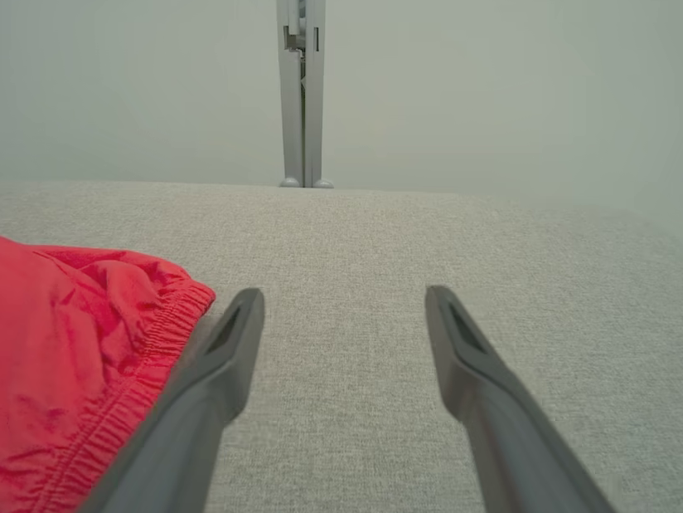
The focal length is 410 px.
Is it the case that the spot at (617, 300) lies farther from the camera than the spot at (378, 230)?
Nope.

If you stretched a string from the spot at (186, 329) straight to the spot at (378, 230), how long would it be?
Estimated: 210 mm.

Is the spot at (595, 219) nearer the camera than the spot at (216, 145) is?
Yep.

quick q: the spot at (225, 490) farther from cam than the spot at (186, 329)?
Nope.

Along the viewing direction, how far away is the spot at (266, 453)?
It's roughly 192 mm from the lens.

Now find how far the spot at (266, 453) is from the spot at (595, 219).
The distance is about 412 mm.

